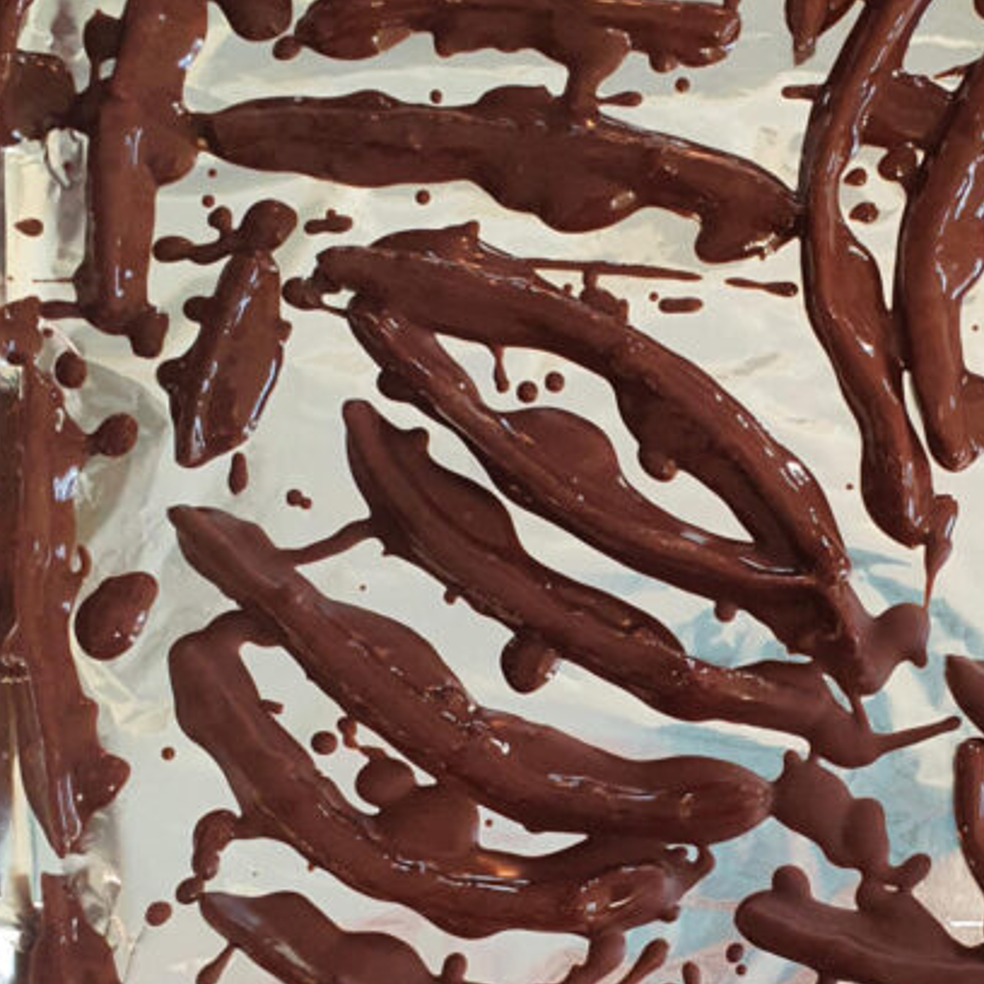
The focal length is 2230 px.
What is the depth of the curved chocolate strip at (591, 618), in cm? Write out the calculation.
Opposite edges: (343, 424), (882, 752)
True span ≈ 9.8 cm
Apparent span = √((882 − 343)² + (752 − 424)²) = 631 px
Depth = focal length × true span / apparent span = 2230 × 9.8 / 631 = 34.6 cm
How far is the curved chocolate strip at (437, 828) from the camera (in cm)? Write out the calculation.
Opposite edges: (170, 654), (677, 911)
True span ≈ 8.7 cm
Apparent span = √((677 − 170)² + (911 − 654)²) = 568 px
Depth = focal length × true span / apparent span = 2230 × 8.7 / 568 = 34.2 cm
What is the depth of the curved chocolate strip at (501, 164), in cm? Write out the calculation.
Opposite edges: (219, 111), (798, 227)
True span ≈ 9.3 cm
Apparent span = √((798 − 219)² + (227 − 111)²) = 591 px
Depth = focal length × true span / apparent span = 2230 × 9.3 / 591 = 35.1 cm
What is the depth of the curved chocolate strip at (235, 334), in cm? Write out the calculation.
Opposite edges: (291, 208), (179, 464)
True span ≈ 4.4 cm
Apparent span = √((291 − 179)² + (464 − 208)²) = 279 px
Depth = focal length × true span / apparent span = 2230 × 4.4 / 279 = 35.2 cm
